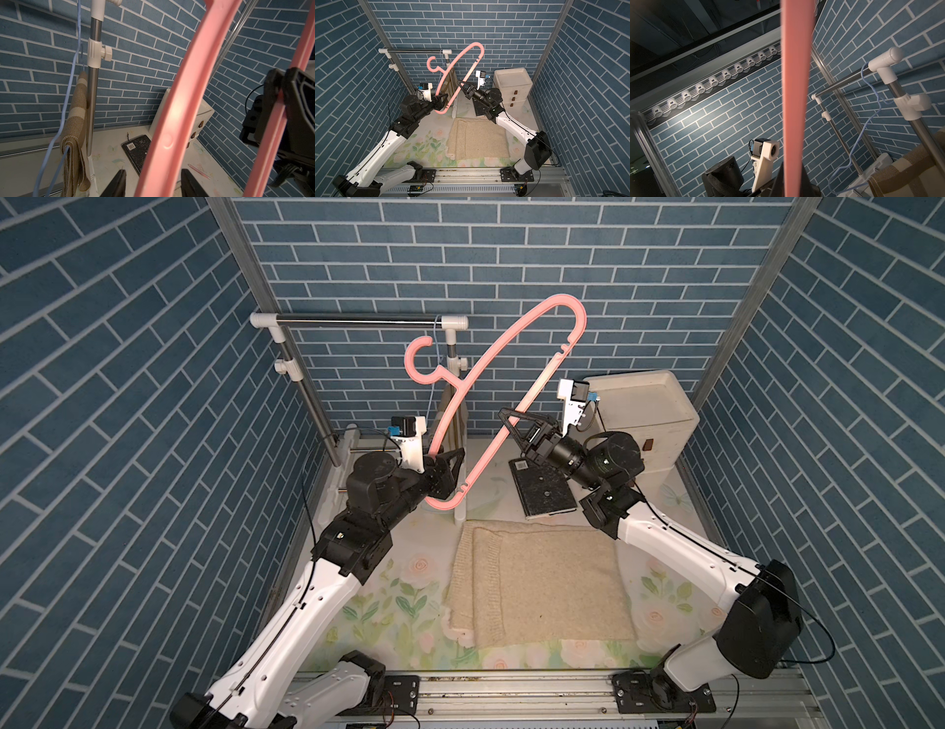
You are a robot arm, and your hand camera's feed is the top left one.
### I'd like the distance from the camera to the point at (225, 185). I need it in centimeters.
Looks like 58.4 centimeters.

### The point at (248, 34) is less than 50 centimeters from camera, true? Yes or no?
No.

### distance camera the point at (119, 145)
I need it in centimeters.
Maybe 53.4 centimeters.

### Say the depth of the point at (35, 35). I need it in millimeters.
I'd estimate 328 millimeters.

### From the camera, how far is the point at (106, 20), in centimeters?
About 38.3 centimeters from the camera.

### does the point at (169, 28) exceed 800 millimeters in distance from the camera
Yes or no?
No.

